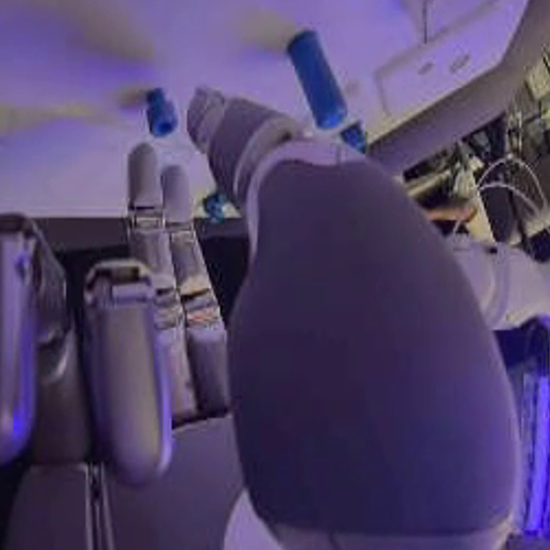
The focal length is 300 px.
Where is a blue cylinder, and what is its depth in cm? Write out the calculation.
Position in the image: (326, 104)
Endpoints: (298, 33), (336, 127)
Size in the image = sqrt((336 - 298)**2 + (127 - 33)**2) = 101 px
Physical size ~ 4.3 cm
Depth = focal length * physical size / size in the image = 300 * 4.3 / 101 = 12.8 cm
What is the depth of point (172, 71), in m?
0.135
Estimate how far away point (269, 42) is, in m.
0.143
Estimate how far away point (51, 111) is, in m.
0.117
